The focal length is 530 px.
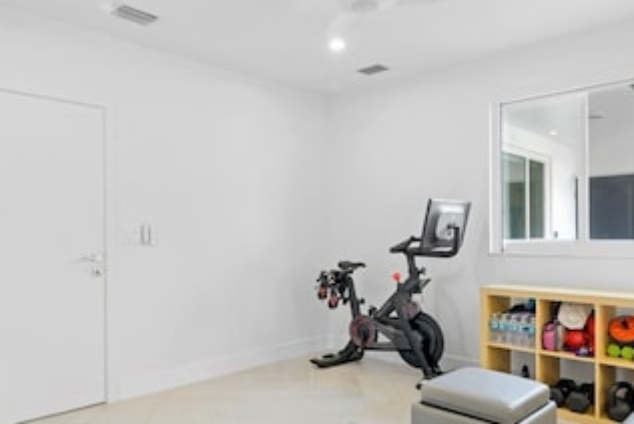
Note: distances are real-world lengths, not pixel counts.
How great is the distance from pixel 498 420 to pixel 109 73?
347cm

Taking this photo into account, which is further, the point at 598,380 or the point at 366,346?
the point at 366,346

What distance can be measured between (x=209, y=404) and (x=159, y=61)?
2670 mm

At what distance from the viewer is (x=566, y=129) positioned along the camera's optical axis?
431 centimetres

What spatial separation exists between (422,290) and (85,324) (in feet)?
8.95

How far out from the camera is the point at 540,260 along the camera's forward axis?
4.15 m

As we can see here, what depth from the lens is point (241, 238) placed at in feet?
15.9

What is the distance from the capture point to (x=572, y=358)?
3.61 m

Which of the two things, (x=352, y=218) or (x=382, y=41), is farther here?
(x=352, y=218)

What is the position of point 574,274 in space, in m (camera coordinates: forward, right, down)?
(3.97, 1.94, 0.48)

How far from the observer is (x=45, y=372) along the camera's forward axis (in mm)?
3549

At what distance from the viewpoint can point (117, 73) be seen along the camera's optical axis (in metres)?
4.04

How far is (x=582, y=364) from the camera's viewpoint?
3904mm

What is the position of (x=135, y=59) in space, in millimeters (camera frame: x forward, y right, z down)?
(4148, -1386, -1153)

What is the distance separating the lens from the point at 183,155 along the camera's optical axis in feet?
14.5

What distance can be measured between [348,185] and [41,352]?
3152 millimetres

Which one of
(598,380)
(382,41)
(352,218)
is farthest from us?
(352,218)

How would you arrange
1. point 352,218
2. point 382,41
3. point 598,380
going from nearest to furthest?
point 598,380 < point 382,41 < point 352,218

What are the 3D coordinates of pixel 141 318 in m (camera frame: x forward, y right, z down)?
(4.09, -1.36, 0.83)

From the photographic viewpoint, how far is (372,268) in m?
5.24

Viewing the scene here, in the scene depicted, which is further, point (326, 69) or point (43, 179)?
point (326, 69)

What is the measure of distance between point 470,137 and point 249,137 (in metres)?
1.96

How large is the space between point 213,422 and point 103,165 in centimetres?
199
